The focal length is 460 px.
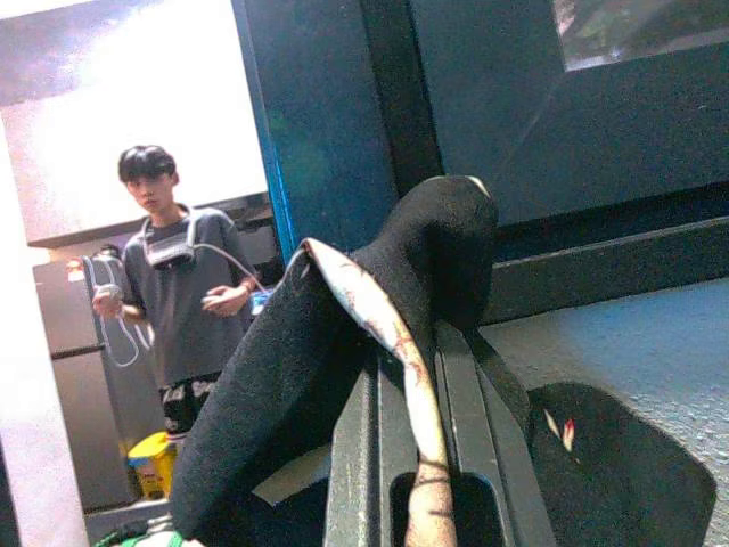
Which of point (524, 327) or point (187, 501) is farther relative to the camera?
point (524, 327)

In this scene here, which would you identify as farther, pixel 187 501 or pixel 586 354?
pixel 586 354

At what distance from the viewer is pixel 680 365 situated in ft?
0.55

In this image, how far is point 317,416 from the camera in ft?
0.31

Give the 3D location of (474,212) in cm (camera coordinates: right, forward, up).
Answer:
(2.7, 11.2, 1.4)

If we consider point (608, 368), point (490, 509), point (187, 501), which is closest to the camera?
point (490, 509)

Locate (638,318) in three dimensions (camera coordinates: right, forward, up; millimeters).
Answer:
(106, 178, -19)

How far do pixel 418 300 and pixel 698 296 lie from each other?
5.93 inches

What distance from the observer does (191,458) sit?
0.318 feet

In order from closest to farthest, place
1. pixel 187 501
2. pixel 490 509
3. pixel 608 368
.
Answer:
1. pixel 490 509
2. pixel 187 501
3. pixel 608 368

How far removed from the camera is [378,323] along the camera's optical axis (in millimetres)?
82

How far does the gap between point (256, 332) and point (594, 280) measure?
0.465 ft

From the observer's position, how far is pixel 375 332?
8.3 centimetres

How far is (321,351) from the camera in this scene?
0.298 feet

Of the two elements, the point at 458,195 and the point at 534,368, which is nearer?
the point at 458,195

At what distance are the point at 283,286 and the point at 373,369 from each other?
0.02 meters

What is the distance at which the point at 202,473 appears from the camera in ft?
0.31

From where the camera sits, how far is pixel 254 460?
0.309 feet

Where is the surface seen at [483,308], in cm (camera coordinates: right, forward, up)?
(3.0, 11.7, -1.0)

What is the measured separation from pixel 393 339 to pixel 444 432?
0.057 feet

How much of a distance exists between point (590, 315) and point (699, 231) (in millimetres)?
53

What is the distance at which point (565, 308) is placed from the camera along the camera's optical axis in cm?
18.2

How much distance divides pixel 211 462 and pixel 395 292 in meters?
0.05
